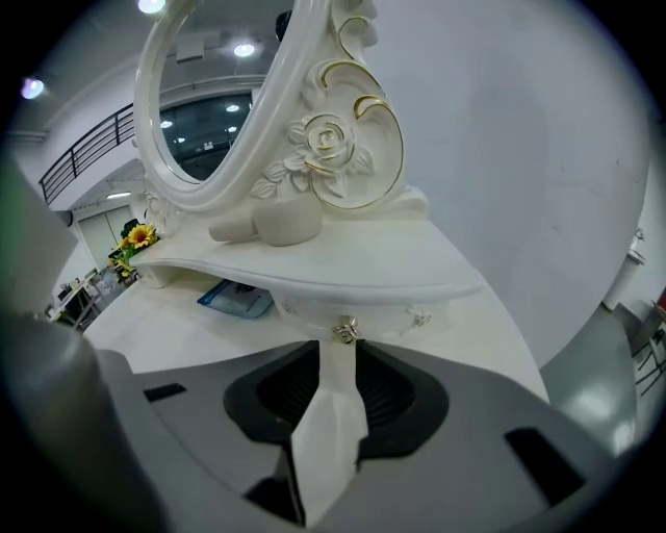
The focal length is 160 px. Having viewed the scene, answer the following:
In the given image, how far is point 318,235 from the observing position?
16.6 cm

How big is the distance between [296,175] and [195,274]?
1.132ft

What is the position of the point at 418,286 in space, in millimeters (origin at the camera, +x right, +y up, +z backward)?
(50, -13, -88)

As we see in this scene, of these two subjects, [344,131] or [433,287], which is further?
[344,131]

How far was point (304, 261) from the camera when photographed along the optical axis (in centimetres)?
12.4

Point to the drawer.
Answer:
(385, 313)

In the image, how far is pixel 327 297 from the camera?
0.317 ft

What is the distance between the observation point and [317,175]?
0.18 meters

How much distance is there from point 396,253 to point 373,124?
0.468 feet

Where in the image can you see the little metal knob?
(343,332)

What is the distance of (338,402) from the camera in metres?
0.11

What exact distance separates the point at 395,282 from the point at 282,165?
201mm

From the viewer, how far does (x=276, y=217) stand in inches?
5.43

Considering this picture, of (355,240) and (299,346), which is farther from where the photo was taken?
(355,240)

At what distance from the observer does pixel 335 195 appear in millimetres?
189

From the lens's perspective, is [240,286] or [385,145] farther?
[240,286]

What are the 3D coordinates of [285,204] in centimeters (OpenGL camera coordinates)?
(-4.5, 5.6, -13.4)

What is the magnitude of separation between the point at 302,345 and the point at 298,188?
0.615 feet

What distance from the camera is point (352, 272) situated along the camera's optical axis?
0.351 ft
